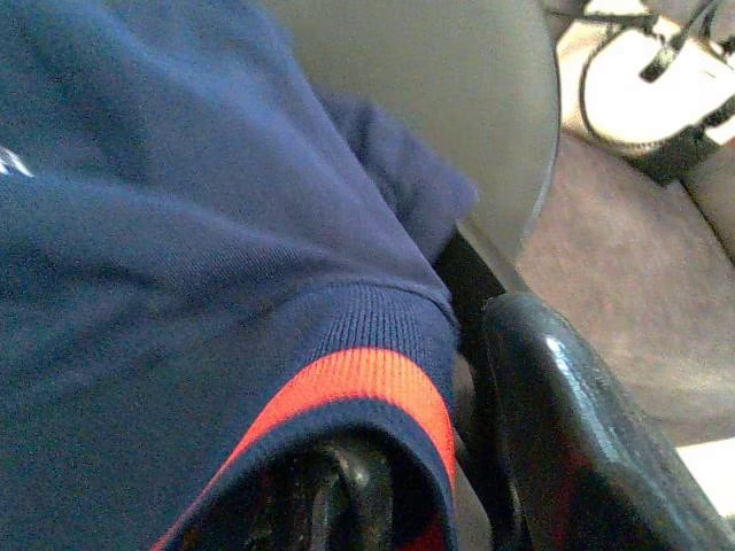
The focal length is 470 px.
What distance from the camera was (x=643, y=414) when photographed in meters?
0.066

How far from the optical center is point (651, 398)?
658mm

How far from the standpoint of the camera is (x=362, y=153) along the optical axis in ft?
0.435

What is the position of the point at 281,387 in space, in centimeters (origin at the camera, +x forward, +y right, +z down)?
(7.0, -1.3, 1.7)

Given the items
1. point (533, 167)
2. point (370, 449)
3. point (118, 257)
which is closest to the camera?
point (370, 449)

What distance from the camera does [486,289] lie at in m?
0.115

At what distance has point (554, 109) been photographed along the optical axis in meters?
0.265

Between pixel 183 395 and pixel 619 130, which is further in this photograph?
pixel 619 130

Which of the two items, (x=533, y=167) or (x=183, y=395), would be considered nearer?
(x=183, y=395)

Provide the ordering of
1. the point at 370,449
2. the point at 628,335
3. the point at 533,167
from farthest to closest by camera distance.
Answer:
the point at 628,335 → the point at 533,167 → the point at 370,449

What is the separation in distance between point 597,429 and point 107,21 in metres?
0.136

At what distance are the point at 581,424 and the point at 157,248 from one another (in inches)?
3.23

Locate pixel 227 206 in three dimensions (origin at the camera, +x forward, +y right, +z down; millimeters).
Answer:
(102, -31, -14)

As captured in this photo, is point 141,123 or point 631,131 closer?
point 141,123

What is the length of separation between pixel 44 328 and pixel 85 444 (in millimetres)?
26

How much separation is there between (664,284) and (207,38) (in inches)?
26.17

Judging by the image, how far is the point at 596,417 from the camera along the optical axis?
61 mm

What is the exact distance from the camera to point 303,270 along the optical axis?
0.096 metres

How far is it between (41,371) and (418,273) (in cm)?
8.2

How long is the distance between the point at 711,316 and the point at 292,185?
707 millimetres

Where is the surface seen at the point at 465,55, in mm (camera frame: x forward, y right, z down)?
(241, 51, -112)

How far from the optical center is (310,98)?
0.408 feet

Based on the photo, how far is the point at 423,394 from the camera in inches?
2.71
